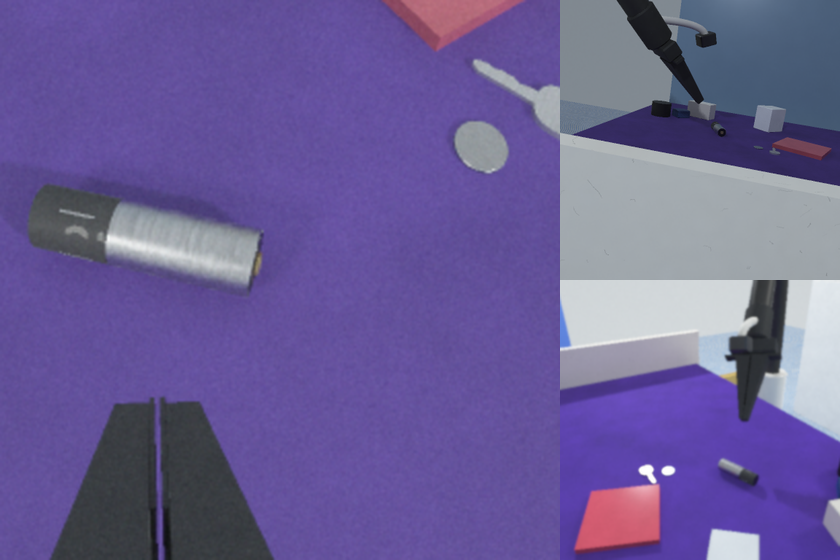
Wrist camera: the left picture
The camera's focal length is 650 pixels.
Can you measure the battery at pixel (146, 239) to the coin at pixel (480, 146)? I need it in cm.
around 12.1cm
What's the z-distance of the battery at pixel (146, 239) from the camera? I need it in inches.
around 7.2in
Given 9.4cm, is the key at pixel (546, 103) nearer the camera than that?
nope
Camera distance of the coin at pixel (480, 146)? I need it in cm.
around 21.9cm
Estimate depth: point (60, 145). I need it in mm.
around 214mm
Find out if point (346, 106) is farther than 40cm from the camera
nope
